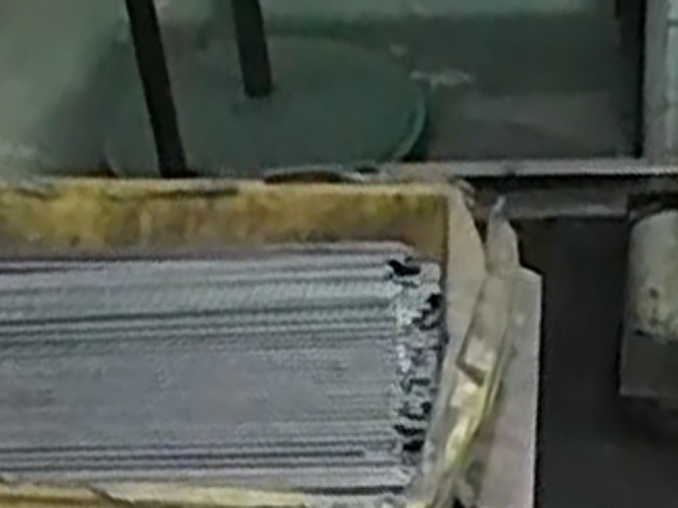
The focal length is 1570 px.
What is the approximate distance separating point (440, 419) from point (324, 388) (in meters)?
0.067

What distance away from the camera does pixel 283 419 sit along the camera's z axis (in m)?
0.563

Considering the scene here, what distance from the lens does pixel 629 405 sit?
4.997 ft

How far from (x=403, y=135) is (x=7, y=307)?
5.166 ft

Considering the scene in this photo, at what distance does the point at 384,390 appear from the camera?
569 mm

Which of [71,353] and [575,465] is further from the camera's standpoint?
[575,465]

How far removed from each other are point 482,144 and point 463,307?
1.592 meters

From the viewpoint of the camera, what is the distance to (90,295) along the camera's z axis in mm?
616

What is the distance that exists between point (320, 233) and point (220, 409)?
9.6 cm

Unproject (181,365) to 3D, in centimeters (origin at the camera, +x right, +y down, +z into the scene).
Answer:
(-5.8, 4.1, 58.4)

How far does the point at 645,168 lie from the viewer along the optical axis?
1686mm

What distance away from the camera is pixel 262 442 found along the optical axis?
1.830ft

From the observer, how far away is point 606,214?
1.777m

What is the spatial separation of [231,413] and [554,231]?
131.4cm

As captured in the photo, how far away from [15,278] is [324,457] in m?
0.157

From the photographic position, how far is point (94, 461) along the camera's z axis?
561mm

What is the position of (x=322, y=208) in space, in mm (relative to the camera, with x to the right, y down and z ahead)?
(-6, -18, 624)

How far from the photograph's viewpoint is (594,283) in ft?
6.028

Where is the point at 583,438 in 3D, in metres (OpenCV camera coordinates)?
(0.246, 0.186, 1.565)
